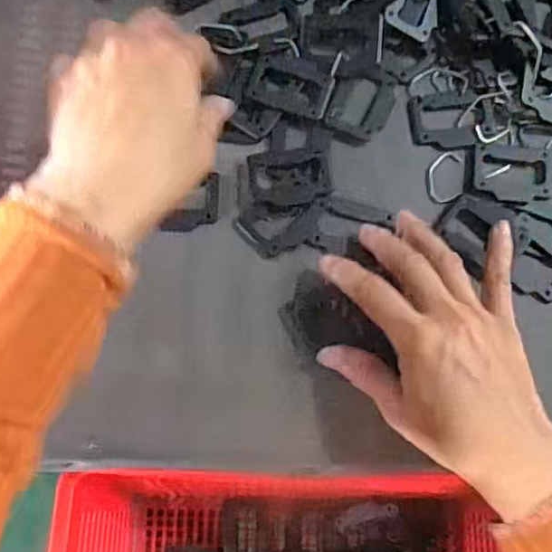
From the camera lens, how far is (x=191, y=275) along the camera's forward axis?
1.209 ft

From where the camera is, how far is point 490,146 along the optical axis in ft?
1.293

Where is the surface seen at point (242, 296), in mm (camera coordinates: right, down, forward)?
(-20, 13, 369)

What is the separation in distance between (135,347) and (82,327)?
100mm

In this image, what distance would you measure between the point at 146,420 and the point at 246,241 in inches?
4.77

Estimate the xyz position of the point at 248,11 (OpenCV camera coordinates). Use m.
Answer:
(-0.018, -0.172, 0.419)

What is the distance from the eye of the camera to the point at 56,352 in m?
0.244

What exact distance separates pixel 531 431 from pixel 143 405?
0.207 meters

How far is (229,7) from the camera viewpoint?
41.9cm

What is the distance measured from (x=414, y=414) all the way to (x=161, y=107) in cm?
18.5

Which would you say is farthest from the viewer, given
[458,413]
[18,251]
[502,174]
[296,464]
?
[502,174]

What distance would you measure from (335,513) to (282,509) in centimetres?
4.0

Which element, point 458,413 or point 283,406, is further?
point 283,406

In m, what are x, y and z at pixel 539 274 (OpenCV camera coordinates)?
(0.161, 0.000, 0.372)

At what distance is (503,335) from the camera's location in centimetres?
31.2

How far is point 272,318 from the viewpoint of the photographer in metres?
0.366

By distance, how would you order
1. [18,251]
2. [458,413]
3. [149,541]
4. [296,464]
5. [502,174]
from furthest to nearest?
[149,541], [502,174], [296,464], [458,413], [18,251]

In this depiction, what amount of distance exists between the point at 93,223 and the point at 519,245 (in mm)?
253

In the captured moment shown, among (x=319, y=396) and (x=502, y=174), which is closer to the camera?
(x=319, y=396)

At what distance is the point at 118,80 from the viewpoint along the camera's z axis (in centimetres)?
26.9

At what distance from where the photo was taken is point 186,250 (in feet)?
1.215

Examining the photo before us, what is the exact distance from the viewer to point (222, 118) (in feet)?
1.096
